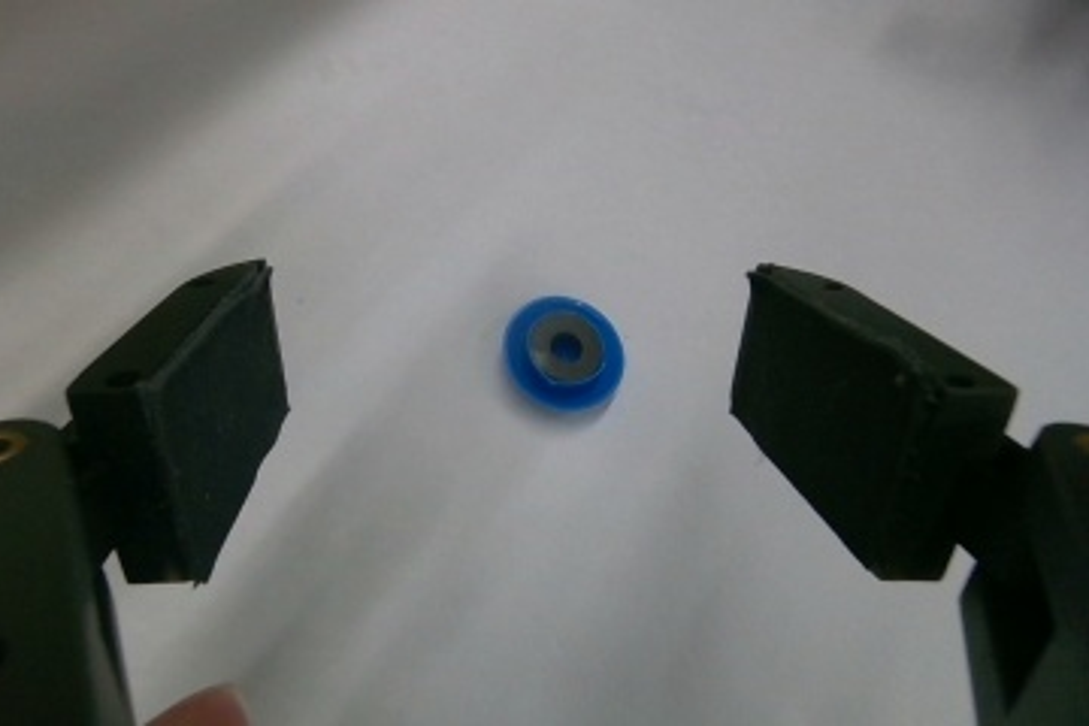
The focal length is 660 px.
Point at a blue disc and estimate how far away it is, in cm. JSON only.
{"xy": [564, 349], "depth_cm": 15.8}
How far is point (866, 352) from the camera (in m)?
0.08
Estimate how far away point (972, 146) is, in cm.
21.9
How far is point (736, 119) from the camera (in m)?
0.21
